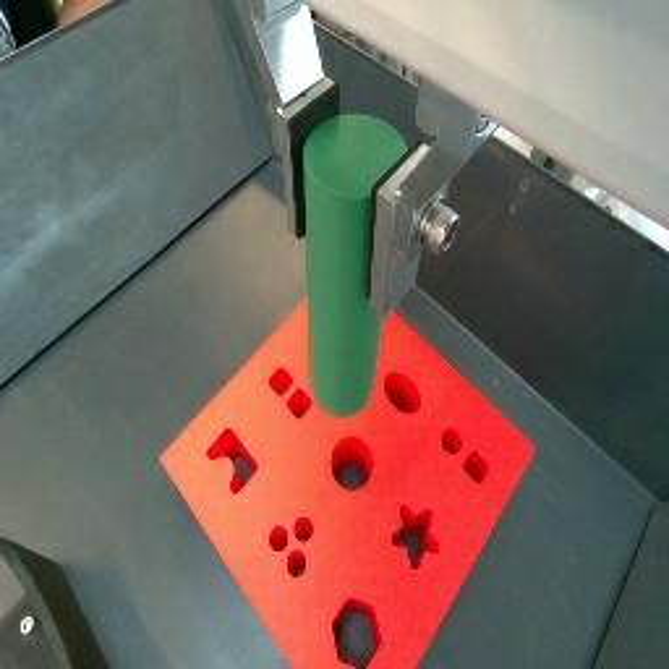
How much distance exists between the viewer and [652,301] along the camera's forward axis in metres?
0.31

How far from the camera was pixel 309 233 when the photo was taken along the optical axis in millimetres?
135

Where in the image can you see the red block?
(419, 563)

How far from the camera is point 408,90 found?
1.269ft

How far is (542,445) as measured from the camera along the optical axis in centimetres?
40.0

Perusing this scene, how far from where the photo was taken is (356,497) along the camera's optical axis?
0.33m

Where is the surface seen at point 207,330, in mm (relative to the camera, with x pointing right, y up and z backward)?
(-134, 3, -457)

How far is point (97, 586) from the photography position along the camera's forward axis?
0.35m

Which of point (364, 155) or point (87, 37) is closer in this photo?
point (364, 155)

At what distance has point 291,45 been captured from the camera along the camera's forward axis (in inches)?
4.73

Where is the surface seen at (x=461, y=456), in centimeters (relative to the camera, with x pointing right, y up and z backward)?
(11.4, -7.8, -34.5)

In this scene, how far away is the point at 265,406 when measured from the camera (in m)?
0.36

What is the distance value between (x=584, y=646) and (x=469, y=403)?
17.0 cm

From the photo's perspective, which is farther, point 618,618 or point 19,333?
point 19,333

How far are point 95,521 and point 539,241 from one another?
17.49 inches

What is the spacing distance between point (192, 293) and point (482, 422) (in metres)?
0.33

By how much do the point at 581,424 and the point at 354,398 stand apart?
329 millimetres

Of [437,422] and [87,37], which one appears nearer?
[437,422]
